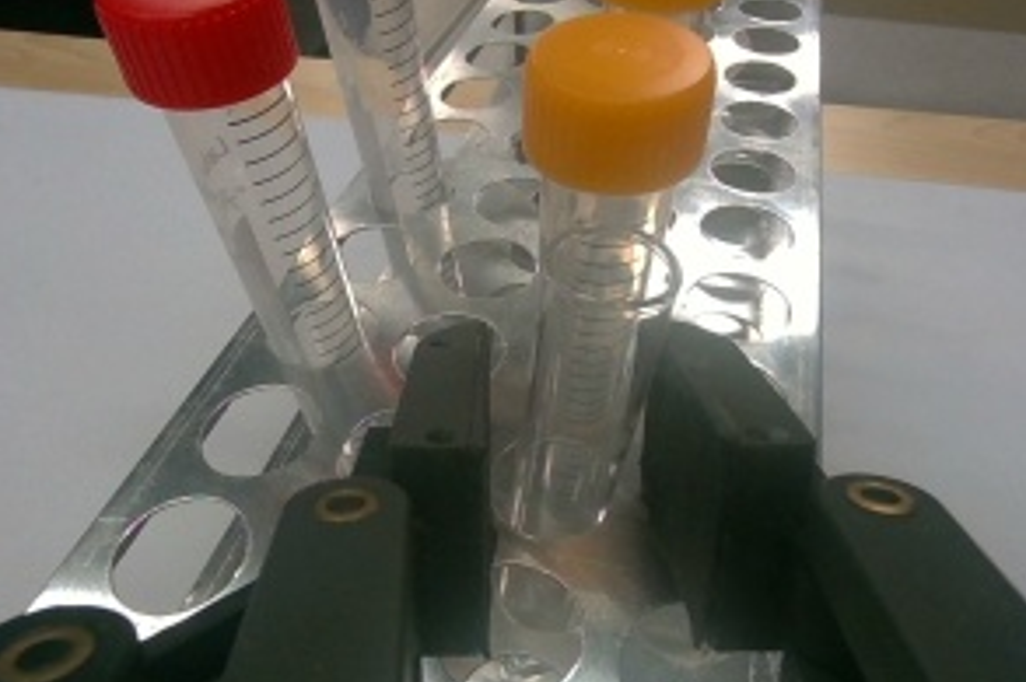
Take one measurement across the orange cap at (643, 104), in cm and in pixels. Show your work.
Real span ≈ 1.8 cm
Endpoints: (527, 104), (712, 104)
Span in the image = 712 - 527 = 185 px
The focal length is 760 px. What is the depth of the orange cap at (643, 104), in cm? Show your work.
Distance = focal length * real span / span in the image = 760 * 1.8 / 185 = 7.4 cm
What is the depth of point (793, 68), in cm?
20.2
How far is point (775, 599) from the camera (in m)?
0.078
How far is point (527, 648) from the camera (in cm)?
8.5
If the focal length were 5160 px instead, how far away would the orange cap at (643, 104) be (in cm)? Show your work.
Distance = focal length * real span / span in the image = 5160 * 1.8 / 185 = 50.2 cm
